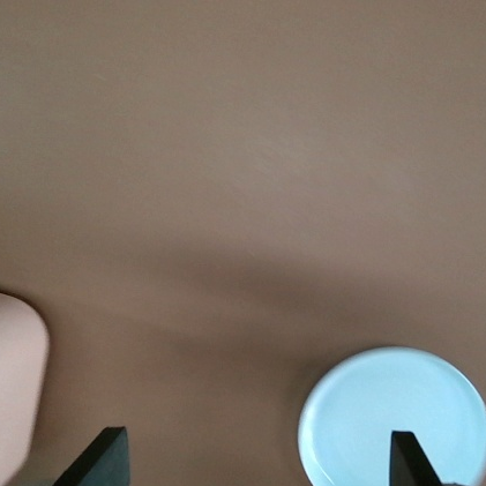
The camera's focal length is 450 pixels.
Input: Looking at this frame, how far are the fingertips from the light blue plate at (383, 391), in cm? Return JSON.
Output: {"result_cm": 30.0}
